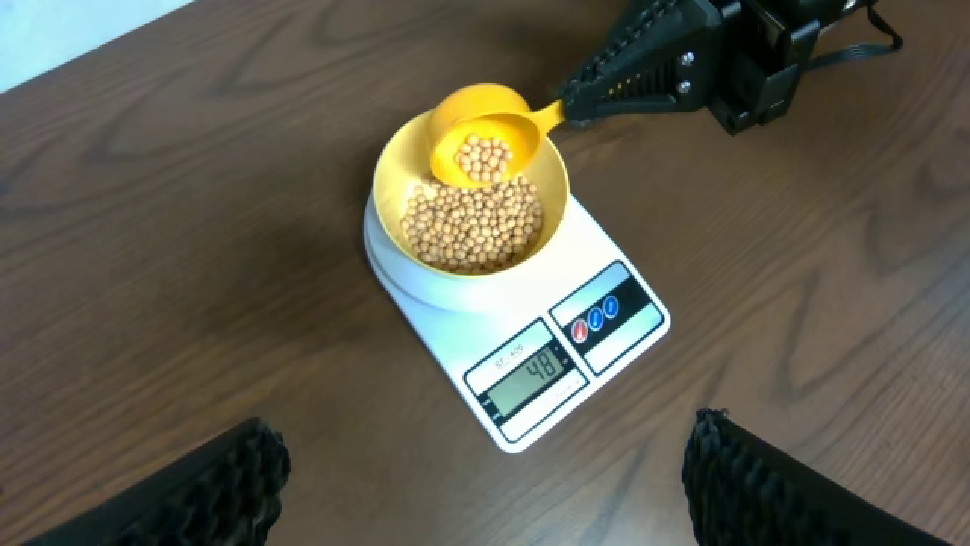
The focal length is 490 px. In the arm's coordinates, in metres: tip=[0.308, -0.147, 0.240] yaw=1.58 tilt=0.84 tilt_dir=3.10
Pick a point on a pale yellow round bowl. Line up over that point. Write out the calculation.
Pale yellow round bowl: at (405, 156)
Spot straight below the gripper: (468, 465)
Error right in the picture ≈ -0.045 m
Error up in the picture ≈ 0.185 m
Picture right, in the arm's axes = (cos(yaw), sin(yaw)) = (cos(1.58), sin(1.58)) = (-0.009, 1.000)
Picture up, in the arm's axes = (-sin(yaw), cos(yaw)) = (-1.000, -0.009)
Move = error right × picture right + error up × picture up = -0.045 × (-0.009, 1.000) + 0.185 × (-1.000, -0.009) = (-0.185, -0.047) m
Target = tip + move = (0.308, -0.147) + (-0.185, -0.047) = (0.123, -0.194) m
Length of the move = √((-0.185)² + (-0.047)²) = 0.191 m
Lined up before moving (within 0.02 m)? 0.191 ≥ 0.02, so no
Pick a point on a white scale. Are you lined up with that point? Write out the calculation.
White scale: at (534, 332)
Spot straight below the gripper: (468, 465)
Error right in the picture ≈ 0.043 m
Error up in the picture ≈ 0.085 m
Picture right, in the arm's axes = (cos(yaw), sin(yaw)) = (cos(1.58), sin(1.58)) = (-0.009, 1.000)
Picture up, in the arm's axes = (-sin(yaw), cos(yaw)) = (-1.000, -0.009)
Move = error right × picture right + error up × picture up = 0.043 × (-0.009, 1.000) + 0.085 × (-1.000, -0.009) = (-0.085, 0.042) m
Target = tip + move = (0.308, -0.147) + (-0.085, 0.042) = (0.223, -0.105) m
Length of the move = √((-0.085)² + 0.042²) = 0.095 m
Lined up (within 0.02 m)? 0.095 ≥ 0.02, so no
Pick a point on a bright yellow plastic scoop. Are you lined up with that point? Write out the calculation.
Bright yellow plastic scoop: at (482, 111)
Spot straight below the gripper: (468, 465)
Error right in the picture ≈ 0.003 m
Error up in the picture ≈ 0.182 m
Picture right, in the arm's axes = (cos(yaw), sin(yaw)) = (cos(1.58), sin(1.58)) = (-0.009, 1.000)
Picture up, in the arm's axes = (-sin(yaw), cos(yaw)) = (-1.000, -0.009)
Move = error right × picture right + error up × picture up = 0.003 × (-0.009, 1.000) + 0.182 × (-1.000, -0.009) = (-0.182, 0.001) m
Target = tip + move = (0.308, -0.147) + (-0.182, 0.001) = (0.126, -0.146) m
Length of the move = √((-0.182)² + 0.001²) = 0.182 m
Lined up (within 0.02 m)? 0.182 ≥ 0.02, so no
